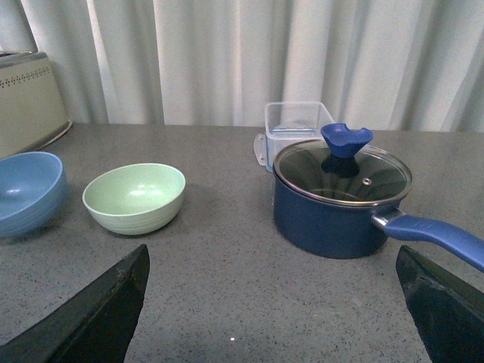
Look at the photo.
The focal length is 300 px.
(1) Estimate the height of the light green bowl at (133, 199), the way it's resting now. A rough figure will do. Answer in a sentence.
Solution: It's 5 cm tall.
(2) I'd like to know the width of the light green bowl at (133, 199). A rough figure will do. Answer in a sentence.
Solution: I'd say 12 cm.
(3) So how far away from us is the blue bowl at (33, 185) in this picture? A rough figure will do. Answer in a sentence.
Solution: The depth is 45 cm.
